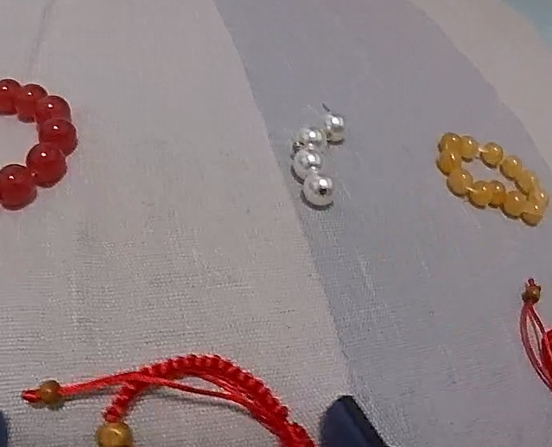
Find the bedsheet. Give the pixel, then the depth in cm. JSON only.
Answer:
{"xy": [167, 1], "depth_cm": 24.8}

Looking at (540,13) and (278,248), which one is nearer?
(278,248)

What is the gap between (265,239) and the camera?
15.4 cm

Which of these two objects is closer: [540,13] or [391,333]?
[391,333]

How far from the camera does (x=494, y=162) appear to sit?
20.5 cm

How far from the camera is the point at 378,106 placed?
0.701ft

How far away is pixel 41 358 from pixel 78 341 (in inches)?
0.44

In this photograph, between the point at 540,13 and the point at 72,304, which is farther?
the point at 540,13

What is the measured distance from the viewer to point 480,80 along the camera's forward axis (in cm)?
25.9

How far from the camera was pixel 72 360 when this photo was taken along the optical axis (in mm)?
117

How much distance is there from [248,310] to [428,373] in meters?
0.058

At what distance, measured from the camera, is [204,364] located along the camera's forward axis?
12.1 cm

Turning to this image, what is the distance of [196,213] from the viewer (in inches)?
6.08

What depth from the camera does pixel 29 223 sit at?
14.0 cm

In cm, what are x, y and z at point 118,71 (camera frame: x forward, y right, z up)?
(19.7, -6.5, 6.8)

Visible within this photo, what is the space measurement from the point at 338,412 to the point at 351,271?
0.178 feet

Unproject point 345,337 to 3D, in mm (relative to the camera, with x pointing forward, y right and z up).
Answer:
(139, 21, -32)

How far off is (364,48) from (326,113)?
0.238 ft
